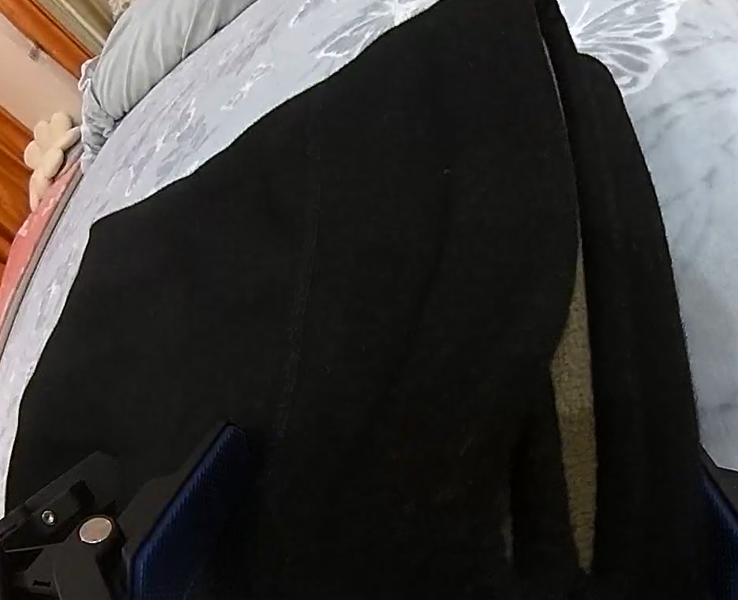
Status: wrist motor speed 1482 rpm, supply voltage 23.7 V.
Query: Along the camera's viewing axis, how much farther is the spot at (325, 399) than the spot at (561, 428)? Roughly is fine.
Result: About 3 cm.
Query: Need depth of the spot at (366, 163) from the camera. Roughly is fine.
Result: About 13 cm.
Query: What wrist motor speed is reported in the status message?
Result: 1482 rpm
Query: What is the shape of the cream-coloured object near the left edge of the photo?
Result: A flower with rounded petals
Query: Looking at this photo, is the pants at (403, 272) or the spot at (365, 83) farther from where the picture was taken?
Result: The spot at (365, 83).
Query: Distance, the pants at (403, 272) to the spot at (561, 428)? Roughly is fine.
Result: About 5 cm.
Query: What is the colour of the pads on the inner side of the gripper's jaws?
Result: The pads on the gripper's jaws are dark blue.
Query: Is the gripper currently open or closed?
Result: It is open.
